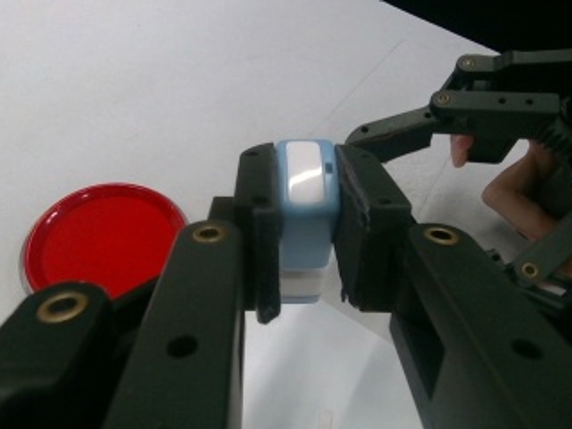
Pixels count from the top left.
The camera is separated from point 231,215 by 9.2 cm.
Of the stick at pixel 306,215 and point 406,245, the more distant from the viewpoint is the stick at pixel 306,215.
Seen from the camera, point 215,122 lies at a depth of 27.0 cm.
